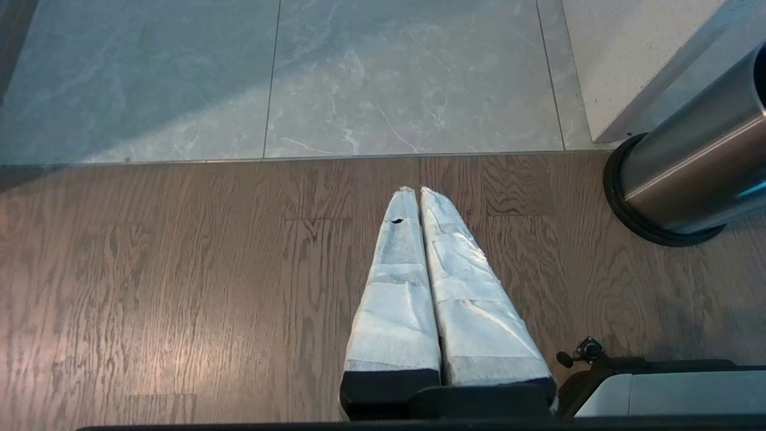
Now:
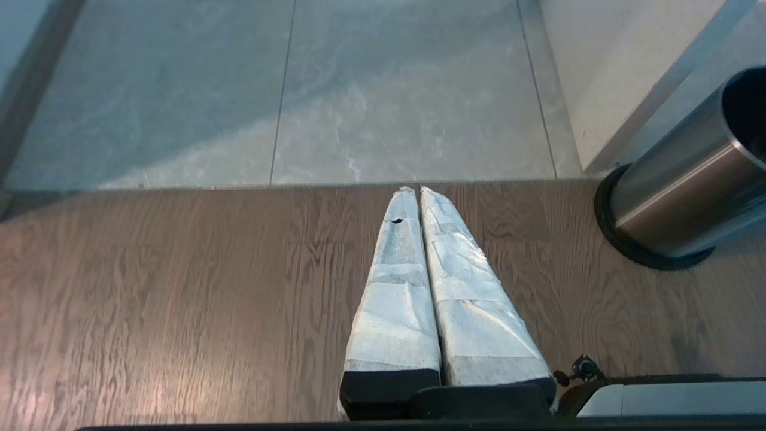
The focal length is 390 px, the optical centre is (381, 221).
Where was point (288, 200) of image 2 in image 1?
[282, 175]
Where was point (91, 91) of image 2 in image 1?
[68, 57]
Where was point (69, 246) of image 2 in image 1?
[57, 224]
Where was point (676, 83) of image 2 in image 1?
[703, 47]
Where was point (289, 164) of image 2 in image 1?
[283, 135]
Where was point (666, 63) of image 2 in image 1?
[694, 24]
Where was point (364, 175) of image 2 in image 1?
[362, 147]
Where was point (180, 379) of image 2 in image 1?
[178, 359]
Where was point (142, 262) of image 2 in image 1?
[133, 240]
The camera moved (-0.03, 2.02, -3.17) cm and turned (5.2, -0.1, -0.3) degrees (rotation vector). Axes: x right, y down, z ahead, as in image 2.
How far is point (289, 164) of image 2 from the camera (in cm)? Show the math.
In image 1: (283, 135)
Lens distortion: small
Corrected for the turn = (283, 135) rotated by (-5.2, 0.1, 0.3) degrees = (286, 171)
Shift in y = 171 − 164 = 7 px, too small to triangulate
Depth ≈ 86.3 cm
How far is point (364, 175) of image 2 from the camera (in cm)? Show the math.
In image 1: (362, 147)
Lens distortion: small
Corrected for the turn = (362, 147) rotated by (-5.2, 0.1, 0.3) degrees = (363, 183)
Shift in y = 183 − 175 = 8 px, too small to triangulate
Depth ≈ 84.5 cm
